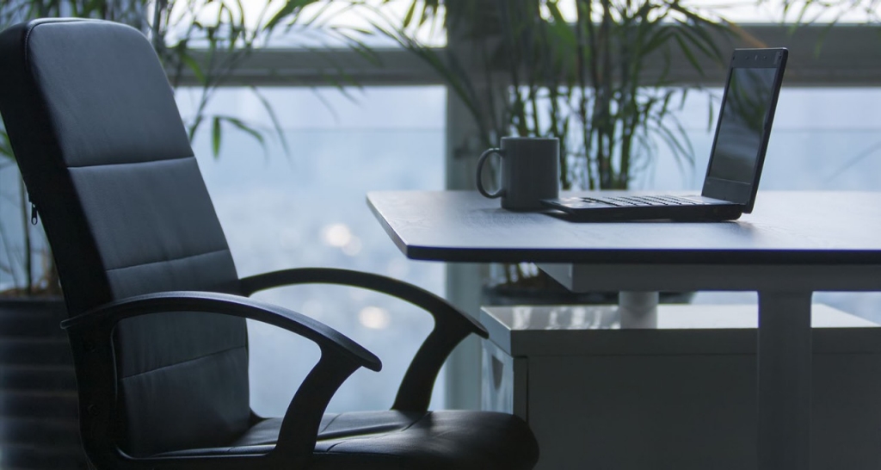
Input: Which is greater in size, the open laptop or the chair seat cushion?
Output: the chair seat cushion
Input: Could you estimate how far the chair seat cushion is from the camera in meters? Round it.
Output: 1.8 metres
Input: Which is farther from the spot the photo was taken from, the laptop keyboard or the black plant pot @ (560, 295)?
Output: the black plant pot
